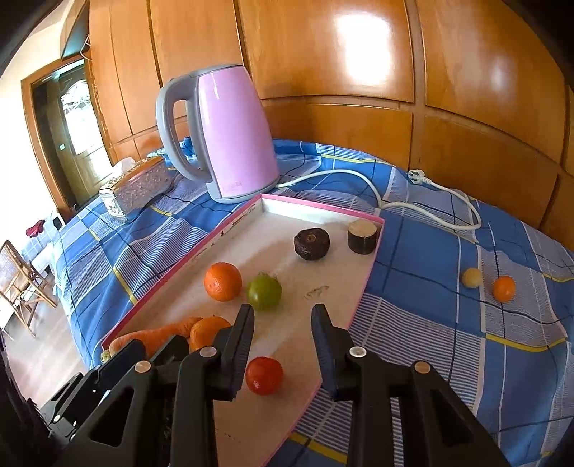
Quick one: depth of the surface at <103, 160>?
2.317 meters
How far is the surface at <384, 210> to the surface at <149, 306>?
0.324 meters
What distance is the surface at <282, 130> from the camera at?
0.483 meters
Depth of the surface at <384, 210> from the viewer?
0.287 meters
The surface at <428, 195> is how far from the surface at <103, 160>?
3.812 meters
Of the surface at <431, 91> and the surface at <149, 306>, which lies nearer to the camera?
The surface at <149, 306>
